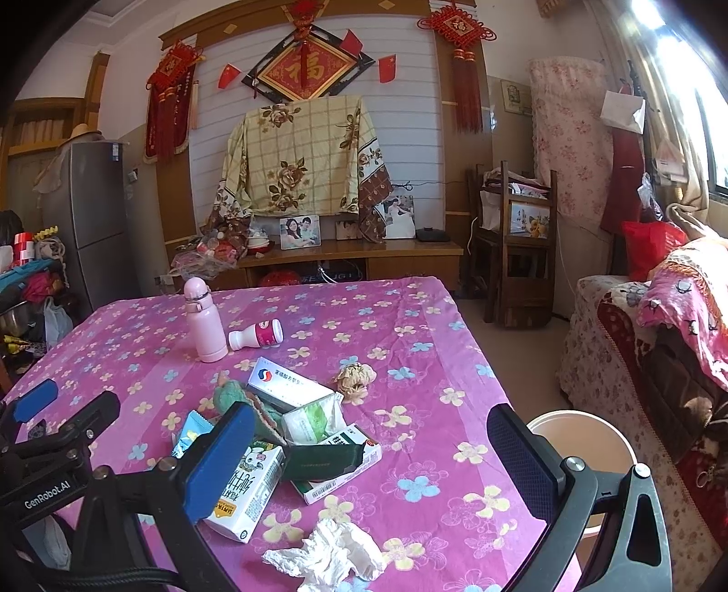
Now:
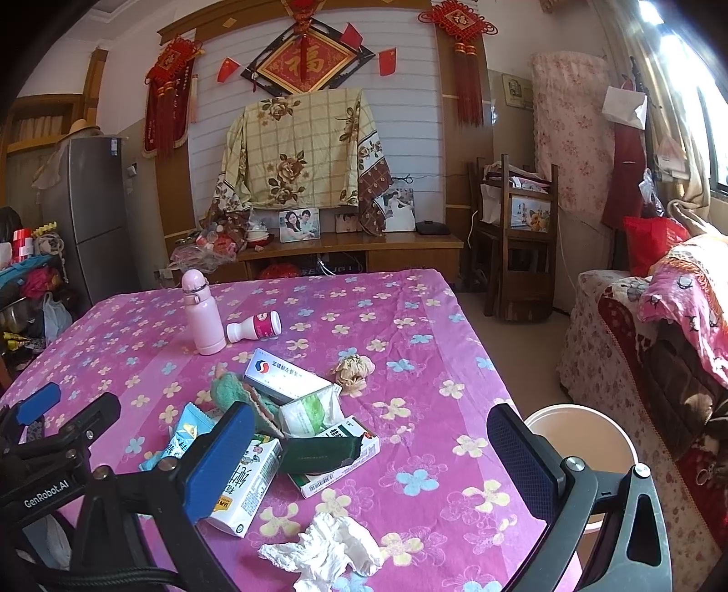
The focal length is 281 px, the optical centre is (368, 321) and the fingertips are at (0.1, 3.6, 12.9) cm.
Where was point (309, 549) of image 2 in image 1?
[312, 555]
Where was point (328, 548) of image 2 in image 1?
[331, 553]
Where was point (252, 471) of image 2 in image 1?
[256, 478]
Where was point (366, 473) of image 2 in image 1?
[368, 480]
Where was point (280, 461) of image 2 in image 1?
[282, 468]
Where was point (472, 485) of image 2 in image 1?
[472, 491]
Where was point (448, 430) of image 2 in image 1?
[449, 437]
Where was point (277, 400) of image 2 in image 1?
[280, 409]
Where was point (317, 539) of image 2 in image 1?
[321, 545]
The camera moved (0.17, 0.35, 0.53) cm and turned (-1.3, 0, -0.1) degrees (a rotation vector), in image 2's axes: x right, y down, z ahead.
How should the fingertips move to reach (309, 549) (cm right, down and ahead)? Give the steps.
Same point in image 1: (312, 555)
Lens distortion: too large to triangulate
Depth by eye ≈ 16.9 cm
Right of the camera ≈ -4.9 cm
Down from the camera ≈ 18.7 cm
From the fingertips = (right, down, depth) - fingertips = (-4.9, 18.7, 16.9) - (0.1, 3.6, 12.9) = (-5.0, 15.1, 4.0) cm
Would the fingertips close on that exact spot? no
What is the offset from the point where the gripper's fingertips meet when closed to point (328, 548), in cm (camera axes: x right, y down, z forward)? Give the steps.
Same point in image 1: (331, 553)
Lens distortion: too large to triangulate
Depth by eye ≈ 17.9 cm
Right of the camera ≈ -3.4 cm
Down from the camera ≈ 19.3 cm
From the fingertips = (right, down, depth) - fingertips = (-3.4, 19.3, 17.9) - (0.1, 3.6, 12.9) = (-3.5, 15.7, 5.0) cm
Would the fingertips close on that exact spot? no
